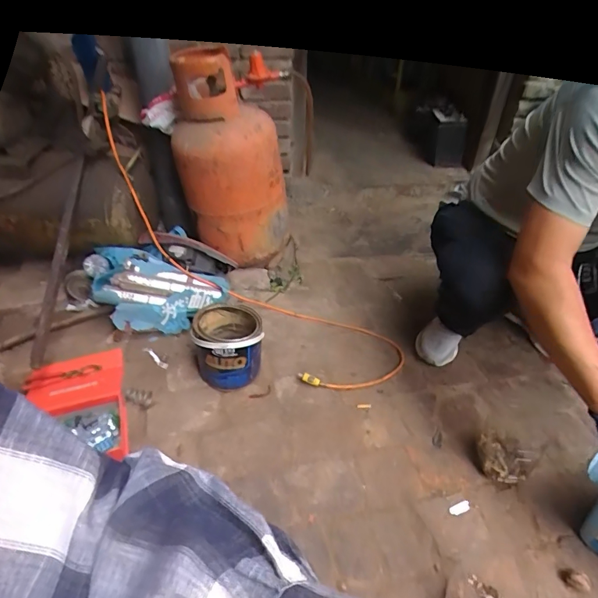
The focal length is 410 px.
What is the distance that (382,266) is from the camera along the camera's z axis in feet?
4.975

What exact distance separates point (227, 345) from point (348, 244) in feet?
2.359

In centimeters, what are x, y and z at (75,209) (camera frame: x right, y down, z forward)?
(-63.0, -25.4, 117.0)

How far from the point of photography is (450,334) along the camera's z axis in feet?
3.536

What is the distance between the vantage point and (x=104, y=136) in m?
1.138

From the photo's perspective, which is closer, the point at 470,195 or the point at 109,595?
the point at 109,595

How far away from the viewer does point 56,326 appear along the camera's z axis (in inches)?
45.09

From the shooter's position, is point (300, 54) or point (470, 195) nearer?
point (470, 195)

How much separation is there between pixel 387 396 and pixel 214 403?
0.419m

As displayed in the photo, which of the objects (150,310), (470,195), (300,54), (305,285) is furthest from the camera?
(300,54)

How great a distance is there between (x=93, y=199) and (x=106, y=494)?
1.070 meters

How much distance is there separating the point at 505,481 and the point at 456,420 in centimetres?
17.0

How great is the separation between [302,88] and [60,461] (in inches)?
64.41

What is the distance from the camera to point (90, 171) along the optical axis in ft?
3.786

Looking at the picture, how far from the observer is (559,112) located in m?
0.818

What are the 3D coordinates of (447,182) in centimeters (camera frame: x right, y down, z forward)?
(59.1, -46.1, 164.6)

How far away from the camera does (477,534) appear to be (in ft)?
2.488

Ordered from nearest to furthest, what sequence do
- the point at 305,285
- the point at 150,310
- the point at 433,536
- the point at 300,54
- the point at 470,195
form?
the point at 433,536 → the point at 470,195 → the point at 150,310 → the point at 305,285 → the point at 300,54

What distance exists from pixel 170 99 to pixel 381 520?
3.767ft

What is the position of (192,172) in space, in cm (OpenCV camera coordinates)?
(-30.6, -36.3, 118.8)

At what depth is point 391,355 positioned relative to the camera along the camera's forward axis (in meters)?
1.106

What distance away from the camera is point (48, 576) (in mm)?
240

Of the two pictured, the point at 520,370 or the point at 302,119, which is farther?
the point at 302,119
